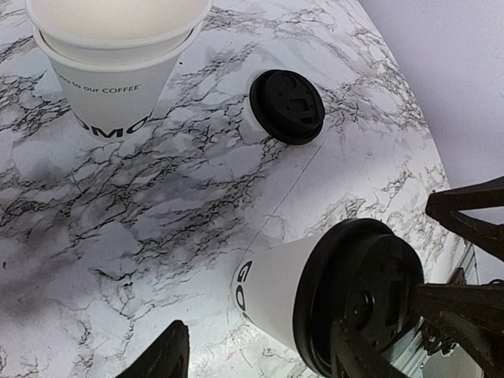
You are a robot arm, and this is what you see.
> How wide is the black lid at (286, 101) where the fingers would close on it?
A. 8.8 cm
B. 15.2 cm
A
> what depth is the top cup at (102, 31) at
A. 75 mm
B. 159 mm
A
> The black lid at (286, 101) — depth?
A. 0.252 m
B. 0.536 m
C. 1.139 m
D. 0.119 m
A
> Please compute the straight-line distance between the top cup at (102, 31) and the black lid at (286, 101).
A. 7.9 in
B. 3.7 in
A
